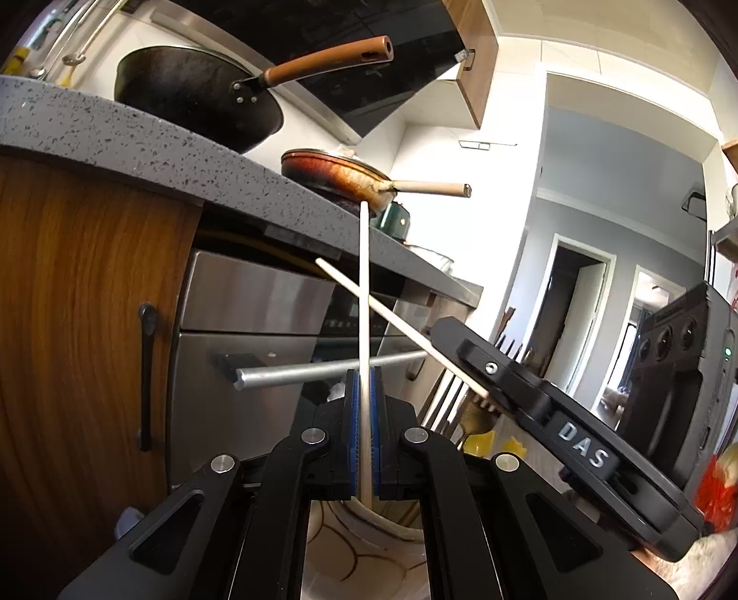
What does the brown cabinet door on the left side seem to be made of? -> It seems to be made of wood or a wood-look panel.
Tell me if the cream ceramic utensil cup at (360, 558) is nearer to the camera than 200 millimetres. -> Yep
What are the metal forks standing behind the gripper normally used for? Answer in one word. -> Eating
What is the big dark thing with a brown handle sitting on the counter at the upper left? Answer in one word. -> Pan
